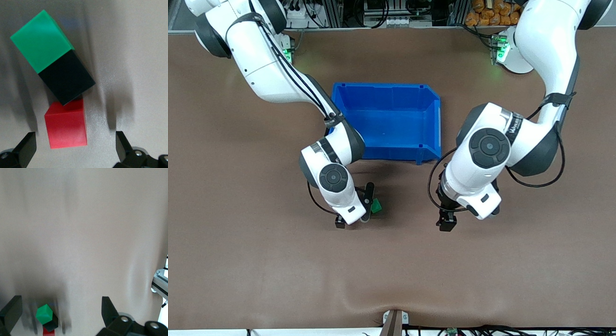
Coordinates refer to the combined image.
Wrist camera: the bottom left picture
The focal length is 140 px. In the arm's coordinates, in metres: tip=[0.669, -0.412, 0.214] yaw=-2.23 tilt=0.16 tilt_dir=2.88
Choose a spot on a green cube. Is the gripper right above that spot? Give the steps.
Green cube: pixel (43, 314)
Spot straight below the gripper: (62, 257)
Offset right in the image ≈ -0.057 m
Offset up in the image ≈ -0.157 m
Image right, in the arm's axes = (cos(yaw), sin(yaw)) = (cos(-2.23), sin(-2.23)) = (-0.612, -0.790)
Image up, in the arm's axes = (-sin(yaw), cos(yaw)) = (0.790, -0.612)
Move = offset right × image right + offset up × image up = -0.057 × (-0.612, -0.790) + (-0.157) × (0.790, -0.612) = (-0.089, 0.141) m
Goal = tip + move = (0.669, -0.412) + (-0.089, 0.141) = (0.580, -0.271) m
Length of the move = √((-0.089)² + 0.141²) = 0.167 m
Lined up (within 0.02 m)? 0.167 ≥ 0.02, so no
